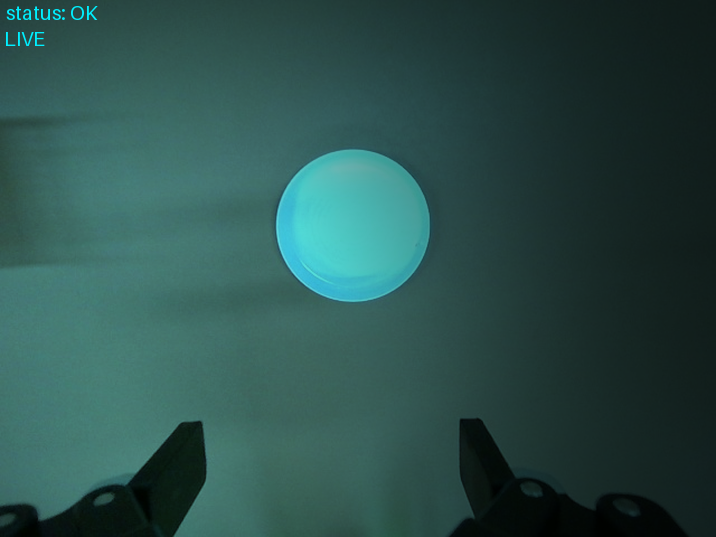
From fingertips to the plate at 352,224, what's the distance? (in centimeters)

38.5 cm

